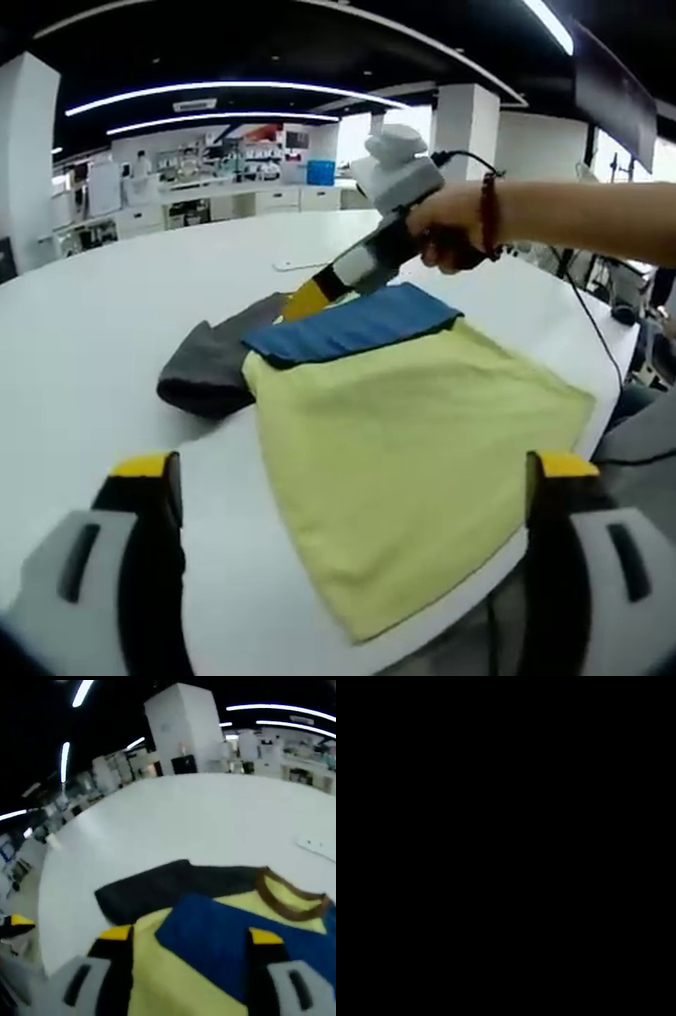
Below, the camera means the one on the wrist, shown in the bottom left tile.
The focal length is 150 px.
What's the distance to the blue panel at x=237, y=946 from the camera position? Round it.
Estimated at 13 cm.
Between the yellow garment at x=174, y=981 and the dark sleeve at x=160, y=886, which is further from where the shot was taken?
The dark sleeve is further.
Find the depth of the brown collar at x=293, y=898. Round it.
The depth is 14 cm.
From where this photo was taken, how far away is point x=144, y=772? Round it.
About 511 cm.
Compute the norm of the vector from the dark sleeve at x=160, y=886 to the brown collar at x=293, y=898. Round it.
Just about 21 cm.
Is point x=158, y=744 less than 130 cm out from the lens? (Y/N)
N.
